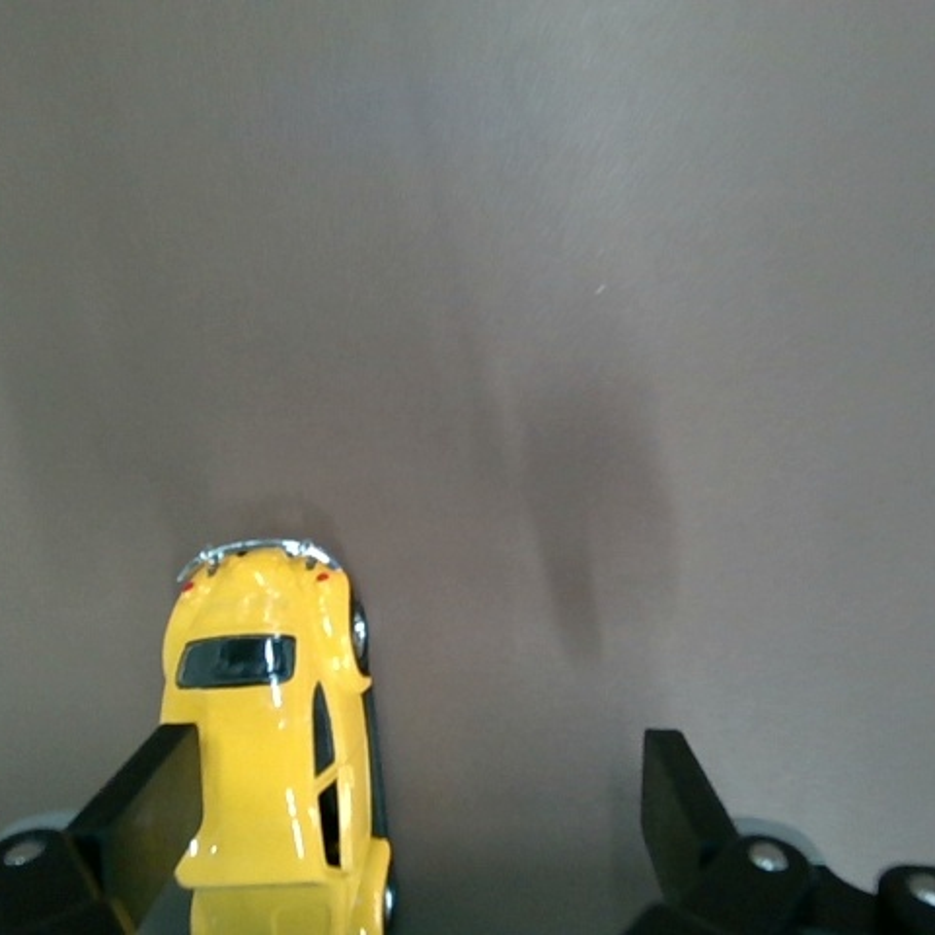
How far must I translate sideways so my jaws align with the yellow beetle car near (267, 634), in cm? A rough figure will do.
3 to the left
